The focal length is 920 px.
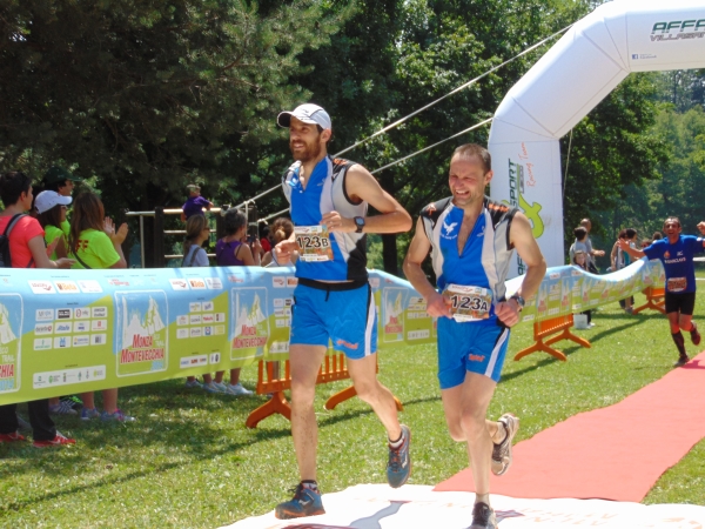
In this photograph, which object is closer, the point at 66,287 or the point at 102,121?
the point at 66,287

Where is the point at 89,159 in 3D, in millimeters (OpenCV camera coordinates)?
(-3530, -1414, 12367)

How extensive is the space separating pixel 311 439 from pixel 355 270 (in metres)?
1.02

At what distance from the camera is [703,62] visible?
14.5m

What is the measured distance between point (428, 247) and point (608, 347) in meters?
10.7

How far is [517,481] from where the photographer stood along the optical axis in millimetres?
6324

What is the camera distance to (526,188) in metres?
15.6

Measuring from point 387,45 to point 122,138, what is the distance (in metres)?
15.5

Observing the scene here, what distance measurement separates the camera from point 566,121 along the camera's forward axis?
50.8 feet

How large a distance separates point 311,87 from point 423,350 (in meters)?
9.69

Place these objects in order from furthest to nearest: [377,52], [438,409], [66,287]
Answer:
[377,52]
[438,409]
[66,287]

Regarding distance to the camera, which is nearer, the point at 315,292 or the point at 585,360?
the point at 315,292

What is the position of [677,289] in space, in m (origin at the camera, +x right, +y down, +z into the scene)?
(4.67, 0.36, 13.22)

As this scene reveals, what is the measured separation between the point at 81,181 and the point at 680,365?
8.93 m

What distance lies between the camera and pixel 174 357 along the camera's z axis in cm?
735

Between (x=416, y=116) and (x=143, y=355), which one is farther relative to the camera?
(x=416, y=116)

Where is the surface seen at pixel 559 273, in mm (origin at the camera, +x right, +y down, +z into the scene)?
(3240, 138, 14375)

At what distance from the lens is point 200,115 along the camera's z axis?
39.9ft

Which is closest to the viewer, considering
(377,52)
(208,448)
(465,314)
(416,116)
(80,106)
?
(465,314)

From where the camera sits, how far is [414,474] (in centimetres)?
664

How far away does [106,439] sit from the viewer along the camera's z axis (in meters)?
7.71

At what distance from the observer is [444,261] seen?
5137mm

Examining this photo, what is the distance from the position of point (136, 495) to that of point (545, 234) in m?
11.0
